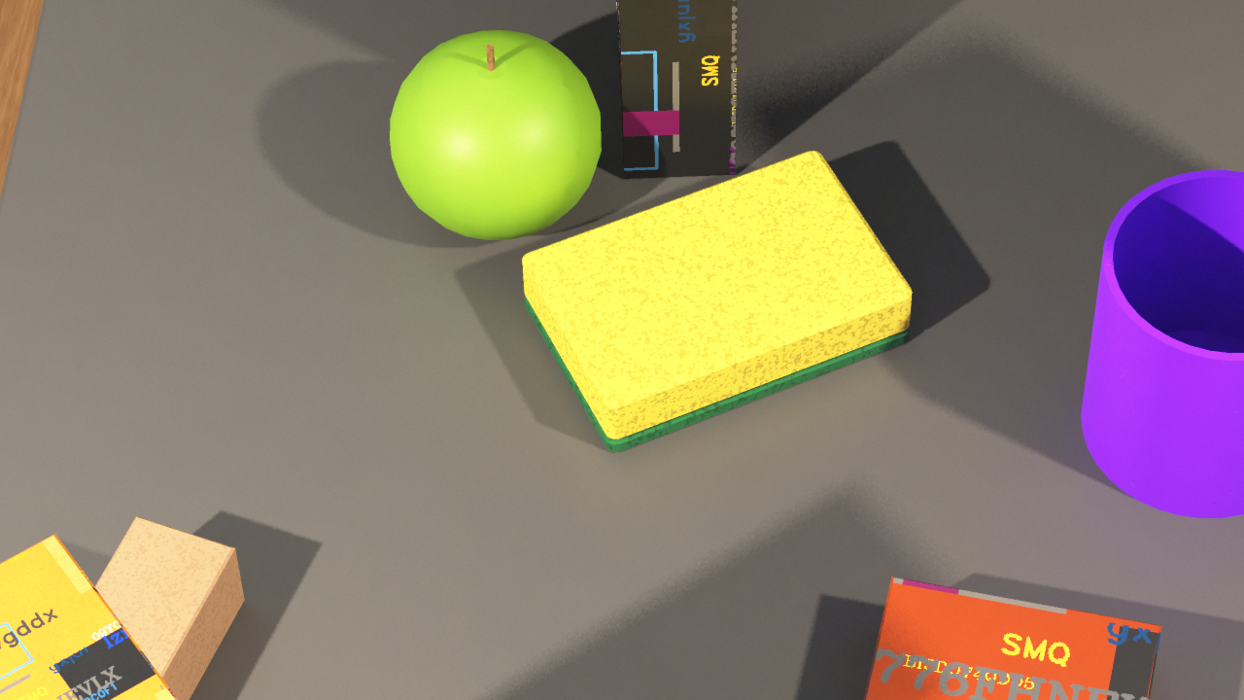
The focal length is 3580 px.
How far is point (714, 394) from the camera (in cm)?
116.3
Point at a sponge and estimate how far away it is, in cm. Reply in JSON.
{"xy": [715, 299], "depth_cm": 117.0}
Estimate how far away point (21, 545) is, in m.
1.146
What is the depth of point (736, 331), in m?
1.162
